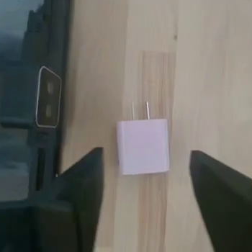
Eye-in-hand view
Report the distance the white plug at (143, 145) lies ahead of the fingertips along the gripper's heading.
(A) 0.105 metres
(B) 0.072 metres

B

